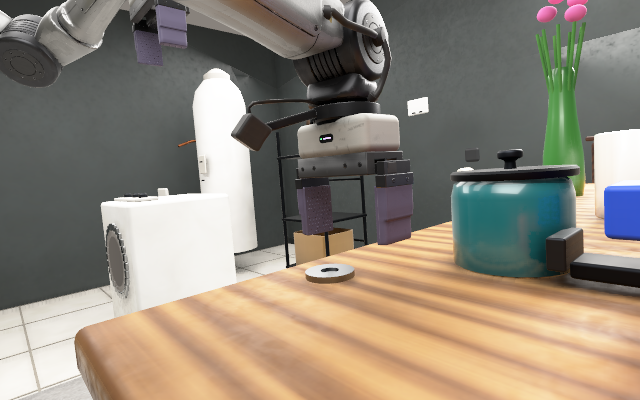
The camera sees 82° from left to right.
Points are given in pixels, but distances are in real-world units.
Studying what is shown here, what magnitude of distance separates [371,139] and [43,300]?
395.1cm

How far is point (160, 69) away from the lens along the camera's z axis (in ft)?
12.744

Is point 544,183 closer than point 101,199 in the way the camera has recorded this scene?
Yes

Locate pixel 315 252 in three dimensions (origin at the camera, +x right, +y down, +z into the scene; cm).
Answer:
(-3.4, 40.1, 279.8)

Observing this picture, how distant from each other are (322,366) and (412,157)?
3.343 m

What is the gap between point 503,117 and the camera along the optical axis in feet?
9.208

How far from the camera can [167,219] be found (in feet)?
7.213

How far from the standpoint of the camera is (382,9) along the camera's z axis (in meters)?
3.516

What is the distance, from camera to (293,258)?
4151 millimetres

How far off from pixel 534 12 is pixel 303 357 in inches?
122.62

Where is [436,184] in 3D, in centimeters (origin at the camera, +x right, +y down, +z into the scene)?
(104.6, -13.9, 329.0)

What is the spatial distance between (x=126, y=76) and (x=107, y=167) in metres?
0.935

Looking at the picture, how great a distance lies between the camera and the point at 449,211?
3224 mm

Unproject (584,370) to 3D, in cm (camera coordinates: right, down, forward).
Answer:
(16.7, 10.7, 23.1)

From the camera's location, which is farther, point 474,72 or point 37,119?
point 37,119

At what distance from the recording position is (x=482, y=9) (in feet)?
9.304

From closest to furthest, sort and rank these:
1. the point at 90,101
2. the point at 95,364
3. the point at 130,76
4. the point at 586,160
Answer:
the point at 95,364 → the point at 586,160 → the point at 90,101 → the point at 130,76

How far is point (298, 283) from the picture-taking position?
1.493ft

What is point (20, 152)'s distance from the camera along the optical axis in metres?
3.126

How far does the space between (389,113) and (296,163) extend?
5.150 feet

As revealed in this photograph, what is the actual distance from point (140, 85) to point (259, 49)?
5.279 ft

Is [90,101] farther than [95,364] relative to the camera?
Yes

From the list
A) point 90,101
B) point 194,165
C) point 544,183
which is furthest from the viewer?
point 194,165
